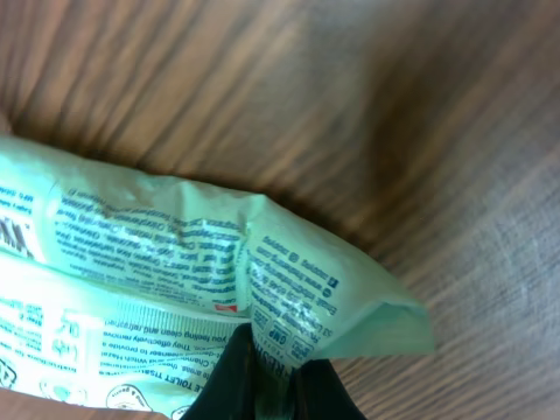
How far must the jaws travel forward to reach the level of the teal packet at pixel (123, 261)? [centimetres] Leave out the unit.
0.5
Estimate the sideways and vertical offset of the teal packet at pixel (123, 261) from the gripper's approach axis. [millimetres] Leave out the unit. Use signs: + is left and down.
[38, -22]
